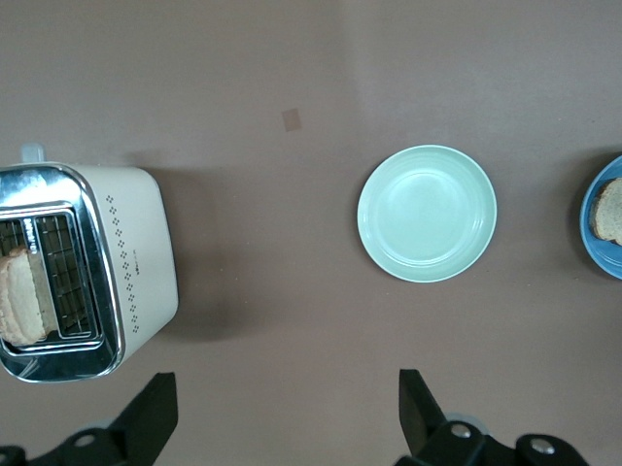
If you covered the half of the photo that does show the mint-green plate at pixel x=426, y=203, which half would stay visible, left or right?
Answer: left
Scanning the photo from its left edge to its right, does the centre come after or before the mint-green plate at pixel x=426, y=203?
Answer: before
The toaster gets reached by a sideways scan starting at the image centre if the scan goes which way, left or right?
Answer: left
